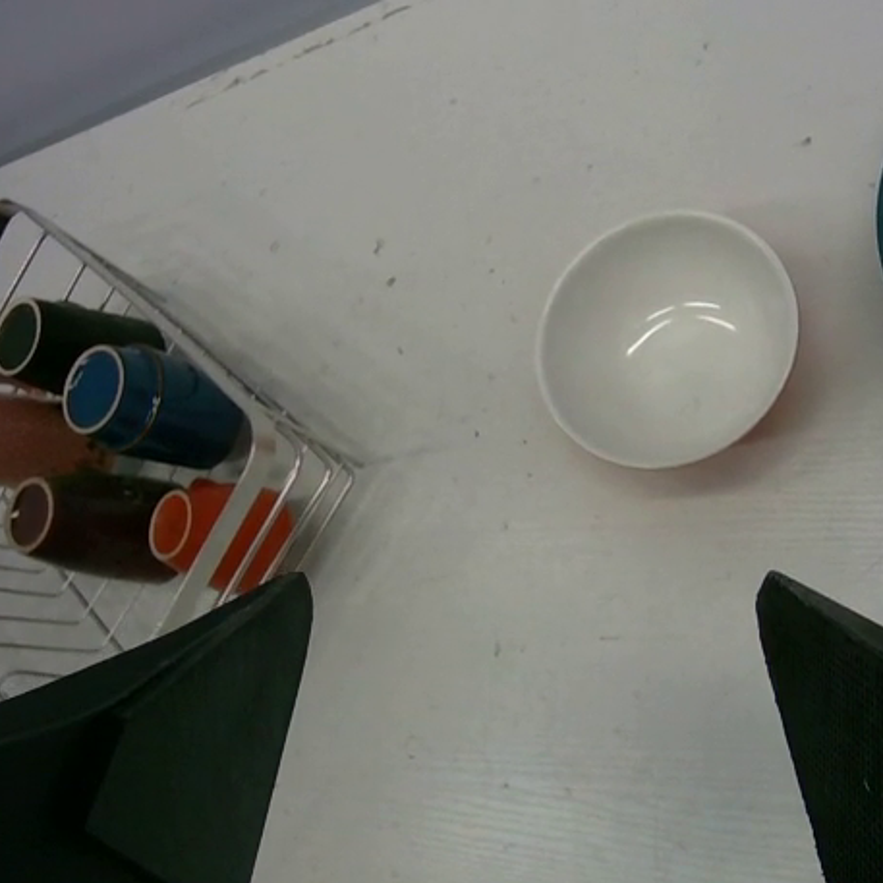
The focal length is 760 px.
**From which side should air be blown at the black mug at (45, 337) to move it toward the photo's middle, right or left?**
left

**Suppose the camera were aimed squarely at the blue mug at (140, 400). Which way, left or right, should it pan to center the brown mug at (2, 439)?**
left

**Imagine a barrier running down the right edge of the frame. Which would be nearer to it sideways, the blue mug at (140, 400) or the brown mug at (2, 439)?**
the blue mug

